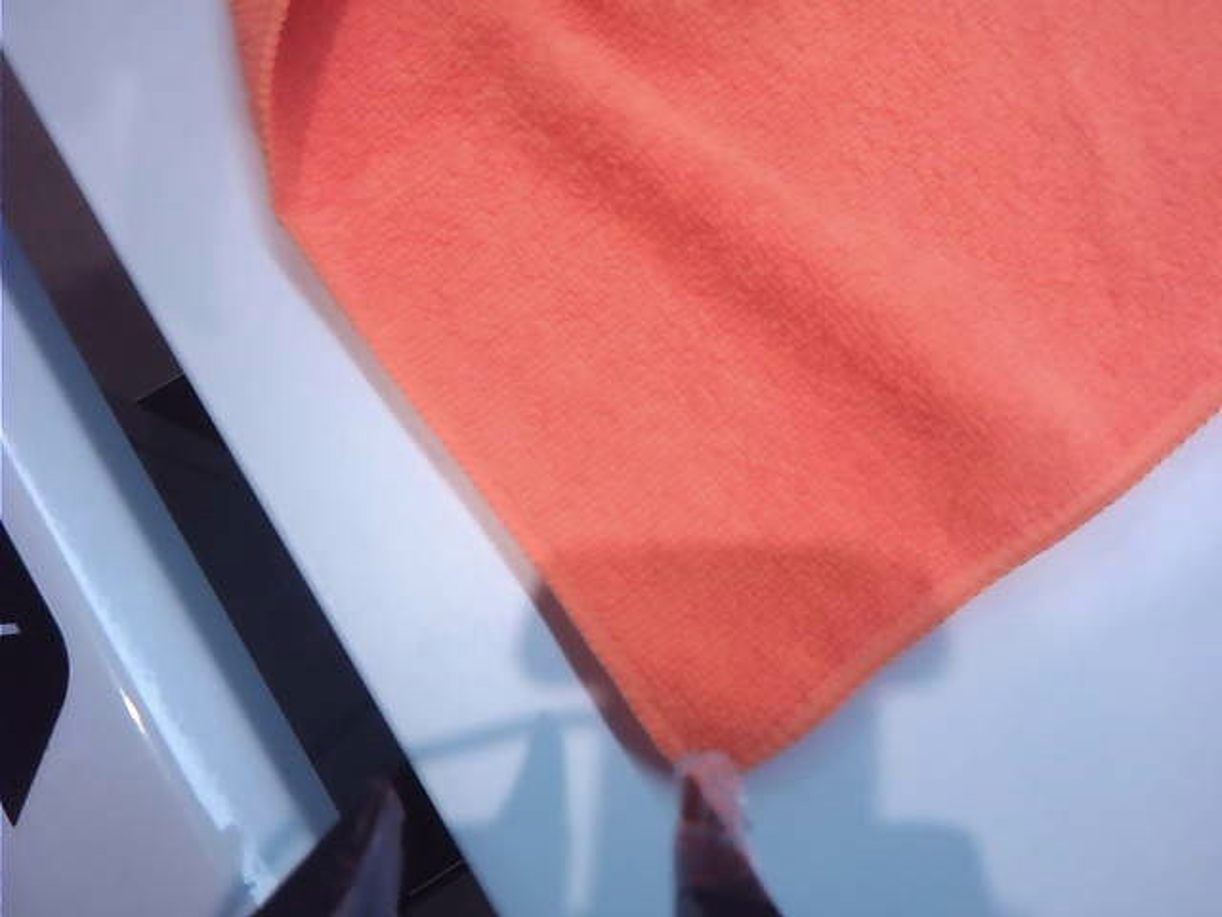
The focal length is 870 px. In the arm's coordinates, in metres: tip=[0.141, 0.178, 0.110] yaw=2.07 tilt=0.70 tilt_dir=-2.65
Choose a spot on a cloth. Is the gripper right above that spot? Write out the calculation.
Cloth: pixel (791, 310)
Where the gripper would land: (579, 695)
Gap right in the picture ≈ 0.042 m
Gap up in the picture ≈ 0.079 m
Picture right, in the arm's axes = (cos(yaw), sin(yaw)) = (cos(2.07), sin(2.07)) = (-0.479, 0.878)
Picture up, in the arm's axes = (-sin(yaw), cos(yaw)) = (-0.878, -0.479)
Move = gap right · picture right + gap up · picture up = 0.042 · (-0.479, 0.878) + 0.079 · (-0.878, -0.479) = (-0.089, -0.001) m
Goal = tip + move = (0.141, 0.178) + (-0.089, -0.001) = (0.052, 0.177) m
Distance to move = √((-0.089)² + (-0.001)²) = 0.089 m
Lined up (within 0.02 m)? 0.089 ≥ 0.02, so no
